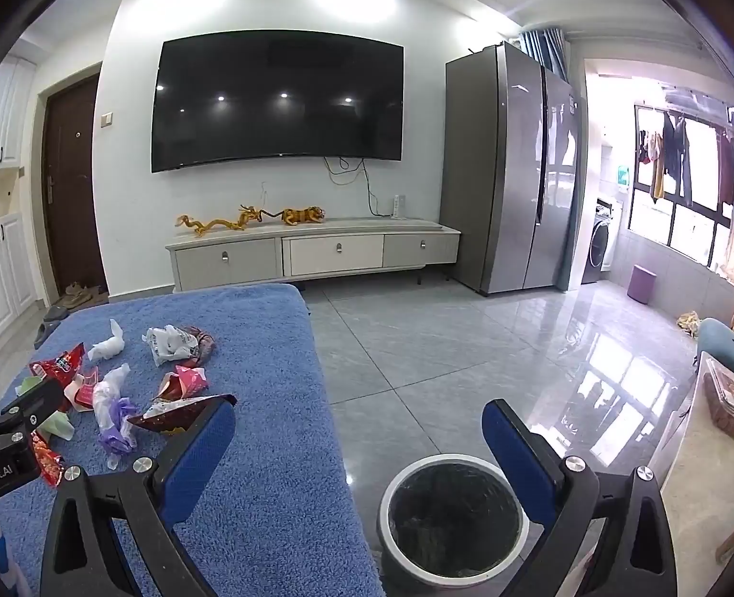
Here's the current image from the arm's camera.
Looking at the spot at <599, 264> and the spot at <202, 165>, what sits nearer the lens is the spot at <202, 165>.
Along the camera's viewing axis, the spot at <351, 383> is 1.05 metres out.
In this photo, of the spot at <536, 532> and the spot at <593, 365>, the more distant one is the spot at <593, 365>.
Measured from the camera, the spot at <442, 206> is 2.13 metres away.
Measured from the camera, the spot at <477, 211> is 1.81 metres away.
